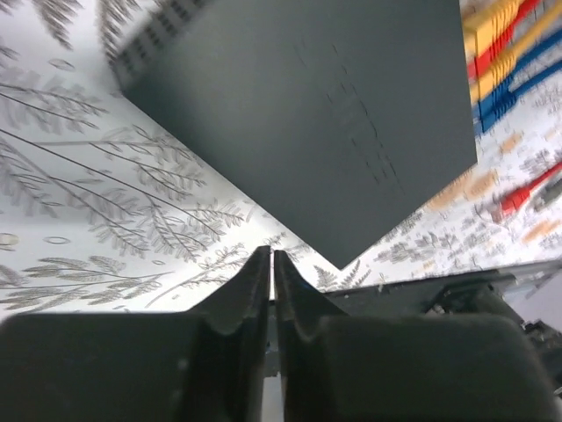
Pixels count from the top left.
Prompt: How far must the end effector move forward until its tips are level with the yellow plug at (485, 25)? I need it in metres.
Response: 0.065 metres.

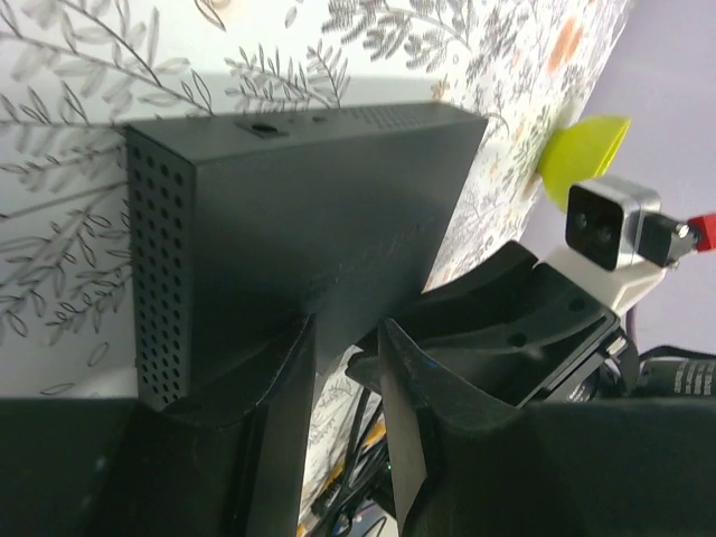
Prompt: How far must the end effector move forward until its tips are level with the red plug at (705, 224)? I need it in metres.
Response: 0.075 metres.

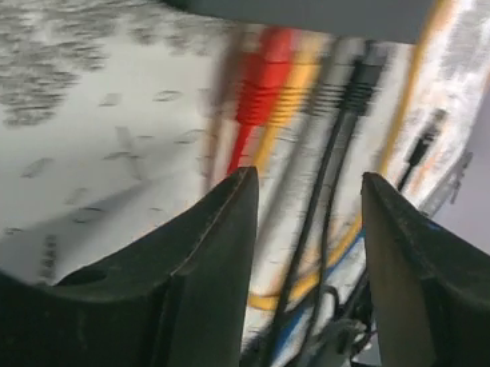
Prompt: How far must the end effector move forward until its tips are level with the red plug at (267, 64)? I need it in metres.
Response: 0.023 metres.

